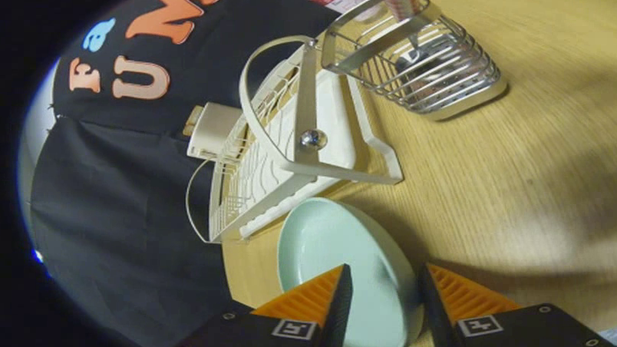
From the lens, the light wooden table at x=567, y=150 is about 3.1 inches away.
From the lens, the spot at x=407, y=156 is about 7.2 inches away.
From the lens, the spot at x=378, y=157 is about 8.2 inches away.
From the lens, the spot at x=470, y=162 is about 5.2 inches away.
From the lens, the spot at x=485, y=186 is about 4.8 inches away.
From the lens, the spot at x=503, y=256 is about 4.2 inches away.
